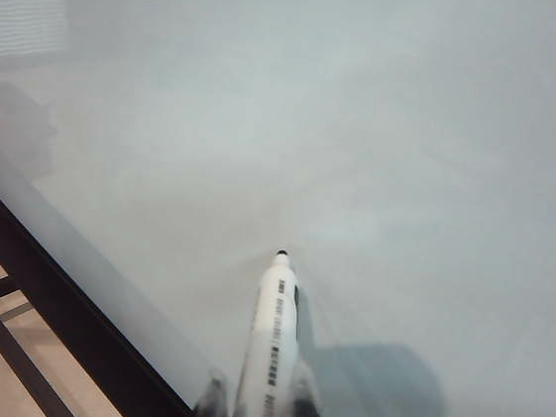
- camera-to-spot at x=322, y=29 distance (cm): 14.8
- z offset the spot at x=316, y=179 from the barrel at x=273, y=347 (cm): 5.2
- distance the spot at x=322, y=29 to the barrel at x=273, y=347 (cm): 10.1
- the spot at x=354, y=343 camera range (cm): 18.7
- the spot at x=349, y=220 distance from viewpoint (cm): 16.7
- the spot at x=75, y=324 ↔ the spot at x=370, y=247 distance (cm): 34.1
